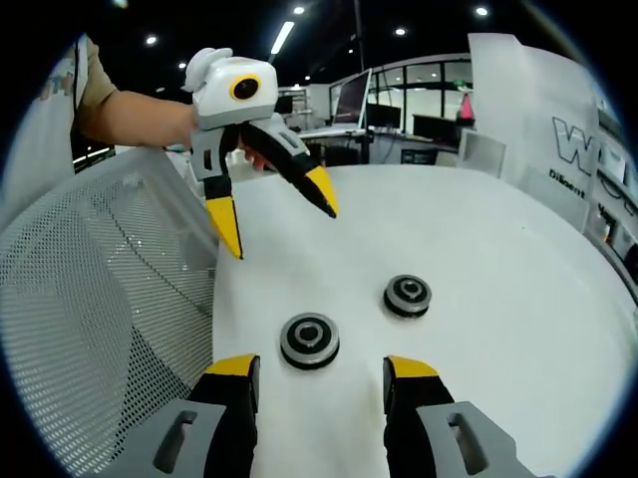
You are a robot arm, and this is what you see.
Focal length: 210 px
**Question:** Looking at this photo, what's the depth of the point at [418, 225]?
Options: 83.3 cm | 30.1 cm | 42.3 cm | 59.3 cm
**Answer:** 30.1 cm

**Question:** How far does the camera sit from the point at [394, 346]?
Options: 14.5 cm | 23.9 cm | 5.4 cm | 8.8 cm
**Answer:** 14.5 cm

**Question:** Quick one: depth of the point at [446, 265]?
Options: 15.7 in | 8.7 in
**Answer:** 8.7 in

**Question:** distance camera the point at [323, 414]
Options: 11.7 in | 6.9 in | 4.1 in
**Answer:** 4.1 in

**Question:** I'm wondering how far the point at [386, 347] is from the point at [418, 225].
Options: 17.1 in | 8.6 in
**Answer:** 8.6 in

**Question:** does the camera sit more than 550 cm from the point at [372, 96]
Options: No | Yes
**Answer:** No

